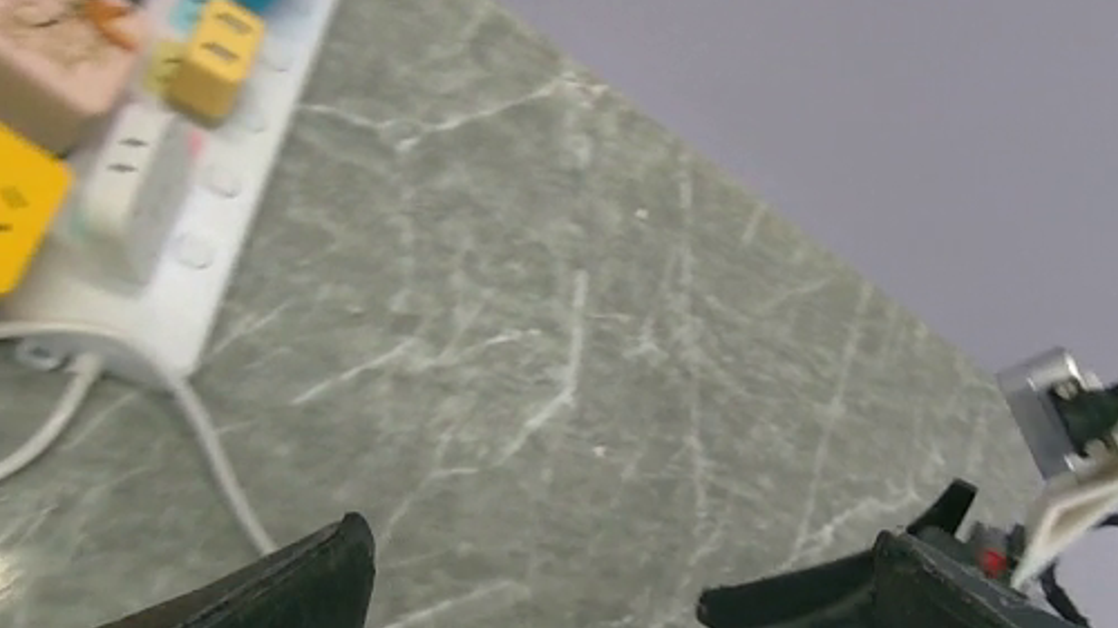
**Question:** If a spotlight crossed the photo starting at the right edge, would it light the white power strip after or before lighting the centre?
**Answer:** after

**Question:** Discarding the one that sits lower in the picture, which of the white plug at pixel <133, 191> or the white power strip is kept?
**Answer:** the white plug

